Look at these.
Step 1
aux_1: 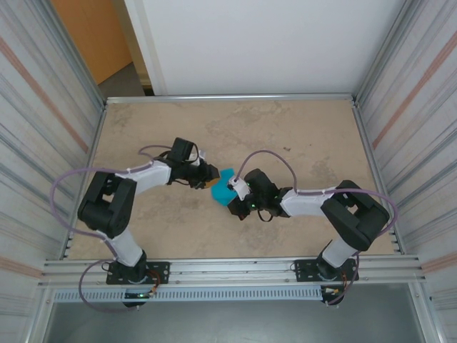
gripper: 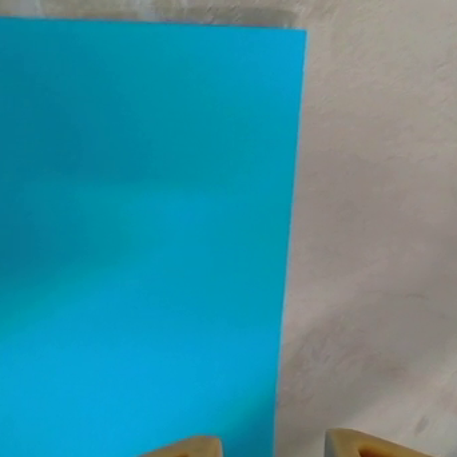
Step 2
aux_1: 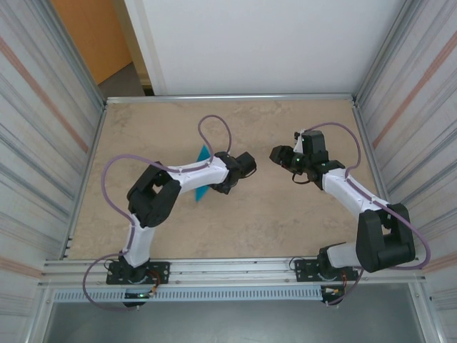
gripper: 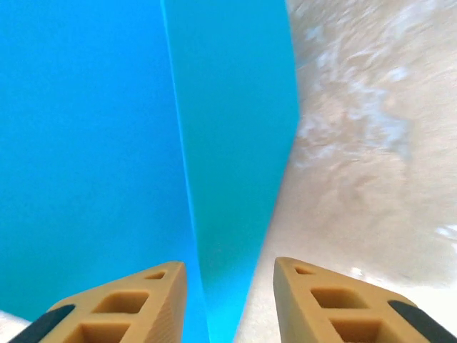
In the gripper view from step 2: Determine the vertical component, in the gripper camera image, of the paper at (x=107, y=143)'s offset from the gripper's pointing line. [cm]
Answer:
2.4 centimetres up
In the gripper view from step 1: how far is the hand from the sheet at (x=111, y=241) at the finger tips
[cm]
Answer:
5.9 centimetres
